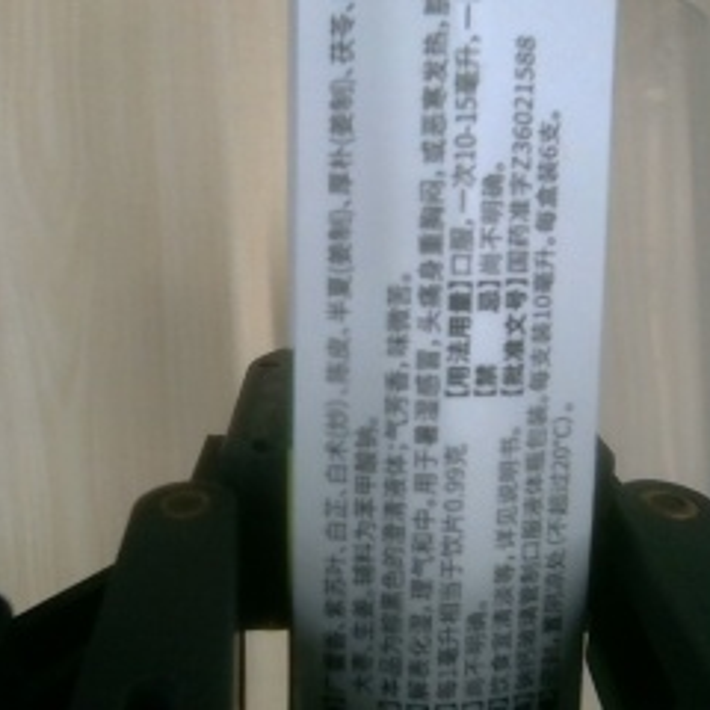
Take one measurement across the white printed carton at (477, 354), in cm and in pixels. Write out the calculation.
Real span ~ 3.1 cm
Edge pixels: (294, 353), (599, 355)
Span in pixels = sqrt((599 - 294)**2 + (355 - 353)**2) = 305 px
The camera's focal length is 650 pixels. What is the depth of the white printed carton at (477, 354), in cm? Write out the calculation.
Distance = focal length * real span / span in pixels = 650 * 3.1 / 305 = 6.6 cm
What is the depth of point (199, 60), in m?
0.29
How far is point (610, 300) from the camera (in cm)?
32.3
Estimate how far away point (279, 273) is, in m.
0.30
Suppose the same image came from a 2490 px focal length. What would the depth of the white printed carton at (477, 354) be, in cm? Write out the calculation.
Distance = focal length * real span / span in pixels = 2490 * 3.1 / 305 = 25.3 cm
